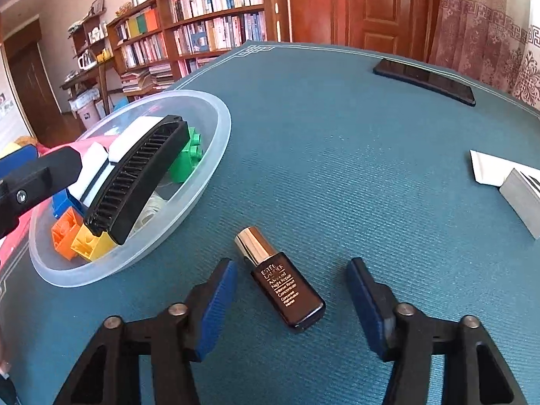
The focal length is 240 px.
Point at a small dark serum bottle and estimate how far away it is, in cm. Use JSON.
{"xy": [300, 307], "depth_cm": 9.7}
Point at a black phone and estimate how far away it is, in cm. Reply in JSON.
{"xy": [425, 78], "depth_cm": 28.0}
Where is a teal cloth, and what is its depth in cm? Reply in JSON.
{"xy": [345, 162], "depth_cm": 17.8}
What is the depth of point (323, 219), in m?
0.147
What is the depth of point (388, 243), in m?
0.132
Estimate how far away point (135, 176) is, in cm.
11.2
